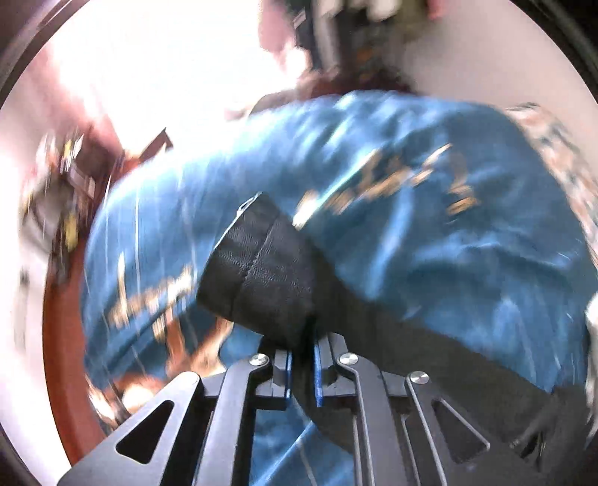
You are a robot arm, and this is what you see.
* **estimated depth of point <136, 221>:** 29.3 centimetres
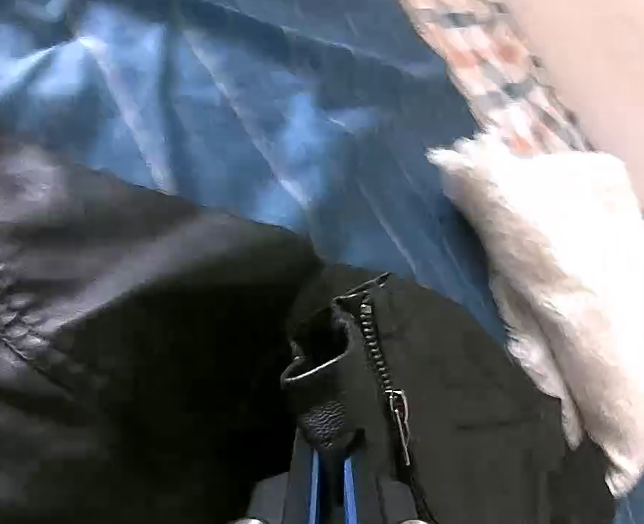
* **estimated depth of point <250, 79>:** 20.7 centimetres
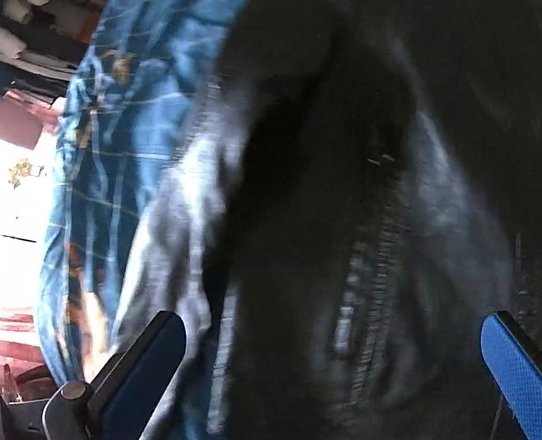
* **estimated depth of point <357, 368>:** 22.5 centimetres
